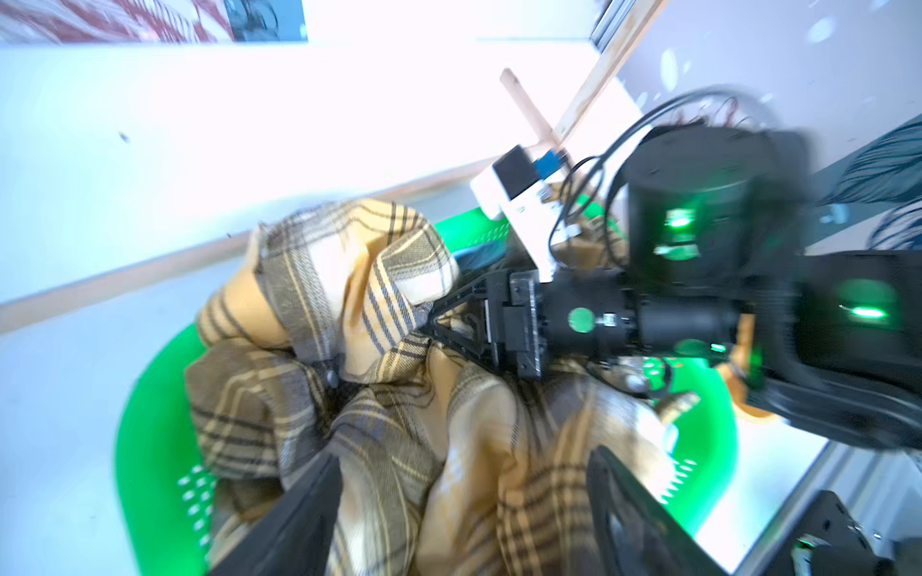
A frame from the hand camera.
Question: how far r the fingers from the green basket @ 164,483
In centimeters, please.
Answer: 16.4

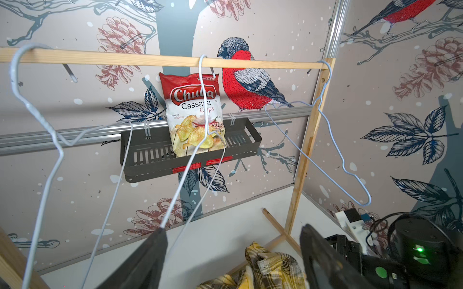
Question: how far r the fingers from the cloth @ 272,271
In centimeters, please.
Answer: 40.0

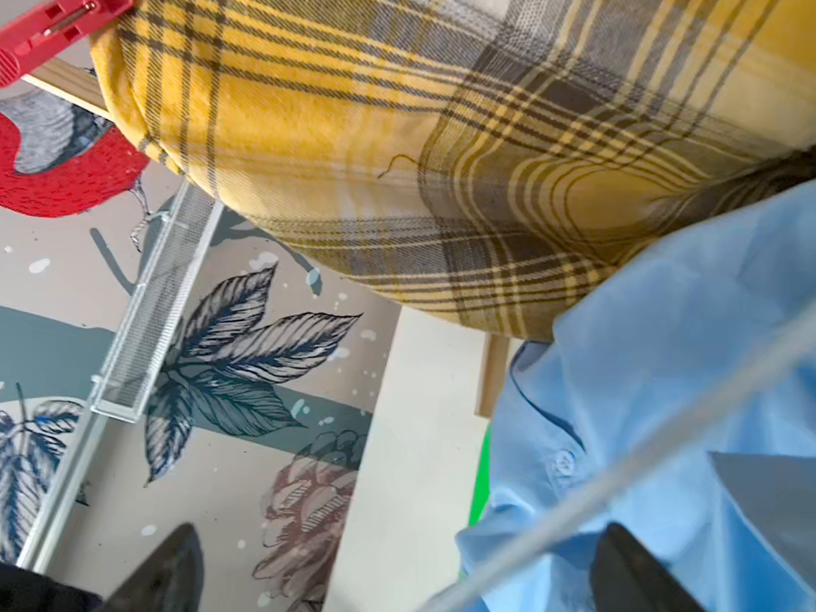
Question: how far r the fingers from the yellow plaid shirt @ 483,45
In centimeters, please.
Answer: 16.8

